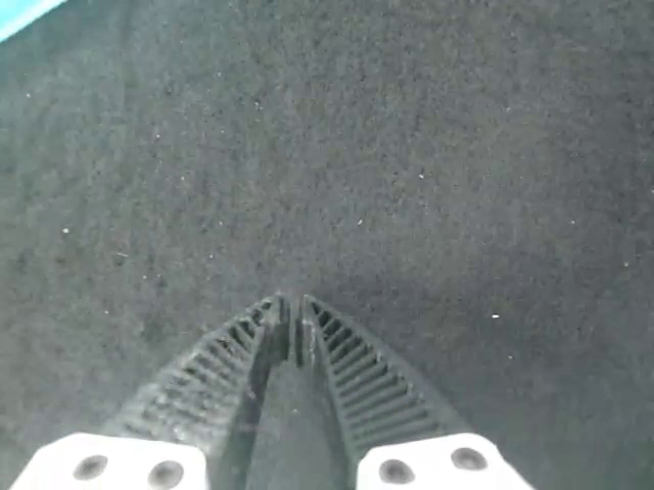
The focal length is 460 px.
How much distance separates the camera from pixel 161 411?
84 millimetres

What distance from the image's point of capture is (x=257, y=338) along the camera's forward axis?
10.7 centimetres

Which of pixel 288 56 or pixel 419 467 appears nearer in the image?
pixel 419 467

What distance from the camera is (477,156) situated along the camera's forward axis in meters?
0.133

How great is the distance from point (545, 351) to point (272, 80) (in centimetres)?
11.3

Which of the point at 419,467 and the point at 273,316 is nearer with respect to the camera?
the point at 419,467

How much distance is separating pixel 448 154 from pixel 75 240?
12.1 centimetres

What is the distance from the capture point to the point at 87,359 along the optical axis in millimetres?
148

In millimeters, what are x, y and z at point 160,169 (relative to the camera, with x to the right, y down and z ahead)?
(-56, -24, 147)

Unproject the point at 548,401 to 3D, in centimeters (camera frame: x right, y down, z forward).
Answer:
(5.8, 4.3, 12.7)

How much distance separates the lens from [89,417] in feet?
0.479

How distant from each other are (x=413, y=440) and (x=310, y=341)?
3.9 centimetres

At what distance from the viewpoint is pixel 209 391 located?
0.091 m

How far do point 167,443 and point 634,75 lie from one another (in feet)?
0.481

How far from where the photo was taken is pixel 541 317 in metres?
0.129

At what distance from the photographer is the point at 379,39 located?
139 mm

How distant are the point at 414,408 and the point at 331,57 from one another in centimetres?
10.4

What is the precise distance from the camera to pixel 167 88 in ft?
0.483

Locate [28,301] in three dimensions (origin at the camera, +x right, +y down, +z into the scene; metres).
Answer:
(-0.101, 0.019, 0.152)

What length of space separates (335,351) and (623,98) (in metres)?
0.106

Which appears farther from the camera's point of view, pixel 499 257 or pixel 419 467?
pixel 499 257
